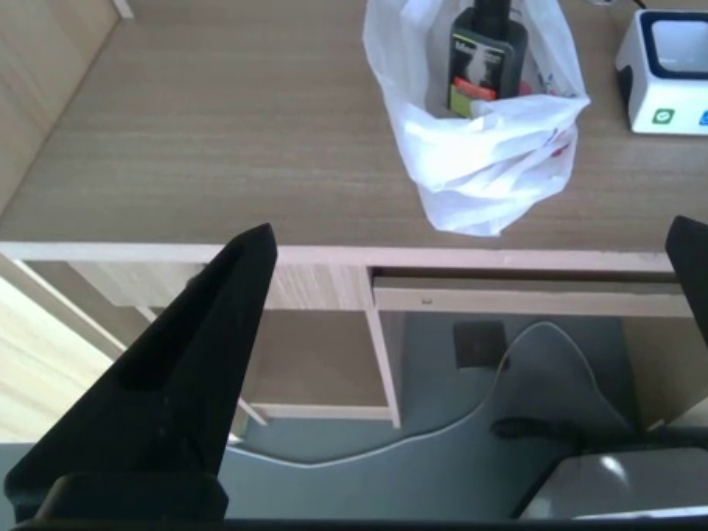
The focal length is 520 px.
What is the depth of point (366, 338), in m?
1.018
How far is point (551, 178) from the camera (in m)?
0.389
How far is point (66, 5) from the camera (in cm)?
51.8
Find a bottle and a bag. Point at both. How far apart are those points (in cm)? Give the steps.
Bottle: at (489, 39), depth: about 42.4 cm
Bag: at (489, 162), depth: about 37.7 cm
Difference across the image: about 11.1 cm
Depth difference = 42.4 - 37.7 = 4.7 cm
Straight-line distance = sqrt(difference across the image^2 + depth difference^2) = sqrt(11.1^2 + 4.7^2) = 12.1 cm
